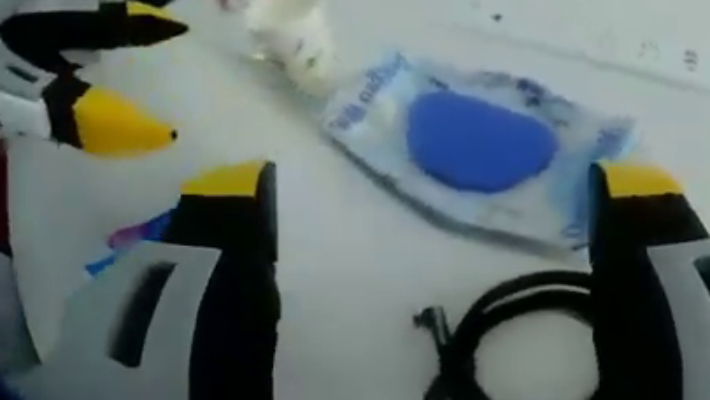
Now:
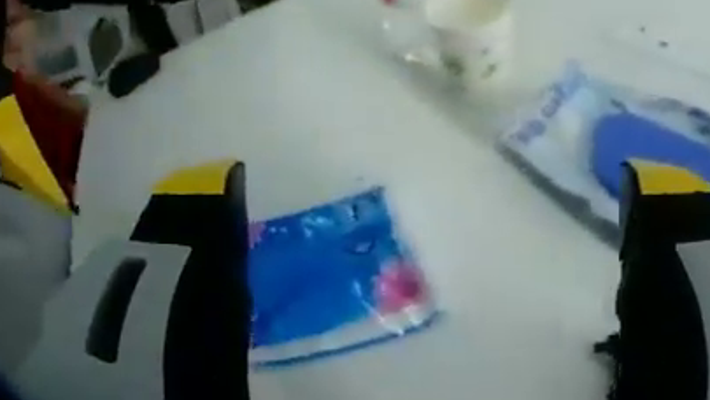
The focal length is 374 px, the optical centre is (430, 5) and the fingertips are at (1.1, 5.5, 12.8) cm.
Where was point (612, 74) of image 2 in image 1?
[436, 53]
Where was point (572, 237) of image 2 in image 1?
[390, 215]
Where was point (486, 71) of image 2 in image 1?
[306, 64]
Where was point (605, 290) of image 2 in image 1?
[421, 263]
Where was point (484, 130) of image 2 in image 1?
[310, 120]
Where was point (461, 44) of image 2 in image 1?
[278, 42]
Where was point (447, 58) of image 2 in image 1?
[270, 55]
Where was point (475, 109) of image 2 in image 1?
[304, 100]
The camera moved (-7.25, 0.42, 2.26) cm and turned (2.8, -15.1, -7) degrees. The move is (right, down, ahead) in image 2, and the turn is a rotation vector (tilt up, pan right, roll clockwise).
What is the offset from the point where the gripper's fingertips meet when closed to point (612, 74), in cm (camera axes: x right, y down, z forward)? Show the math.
Match in image 1: (436, 53)
Lens distortion: too large to triangulate
Depth by eye ≈ 30.1 cm
Right of the camera ≈ 16.3 cm
Down from the camera ≈ 6.1 cm
From the fingertips = (right, down, depth) − fingertips = (16.3, 6.1, 30.1) − (1.1, 5.5, 12.8) = (15.2, 0.6, 17.3) cm
If I closed now, would that point be between the fingertips? no
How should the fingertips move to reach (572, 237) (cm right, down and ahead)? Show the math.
Match in image 1: (390, 215)
Lens distortion: too large to triangulate
Depth by eye ≈ 17.8 cm
Right of the camera ≈ 8.4 cm
Down from the camera ≈ 13.7 cm
From the fingertips = (right, down, depth) − fingertips = (8.4, 13.7, 17.8) − (1.1, 5.5, 12.8) = (7.3, 8.2, 5.0) cm
If I closed now, would that point be between the fingertips? no
